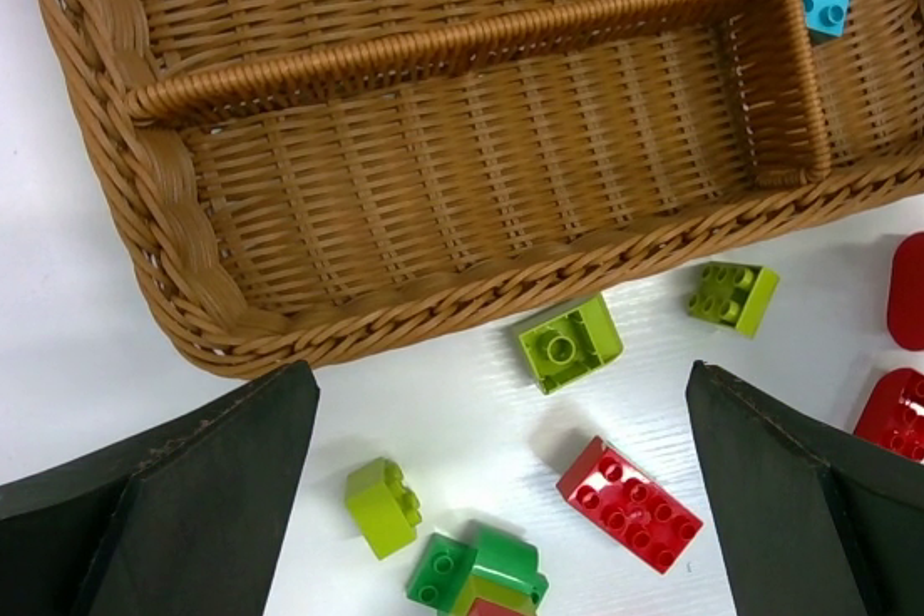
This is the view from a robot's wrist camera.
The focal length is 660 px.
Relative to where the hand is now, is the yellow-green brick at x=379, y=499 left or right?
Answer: left
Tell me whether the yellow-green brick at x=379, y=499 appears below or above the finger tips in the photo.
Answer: below
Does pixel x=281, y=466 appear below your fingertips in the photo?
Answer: yes
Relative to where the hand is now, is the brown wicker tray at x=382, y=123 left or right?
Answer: left
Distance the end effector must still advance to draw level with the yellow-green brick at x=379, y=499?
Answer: approximately 3.3 centimeters
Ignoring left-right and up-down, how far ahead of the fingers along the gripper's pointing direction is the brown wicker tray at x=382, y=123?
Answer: approximately 16.2 centimeters
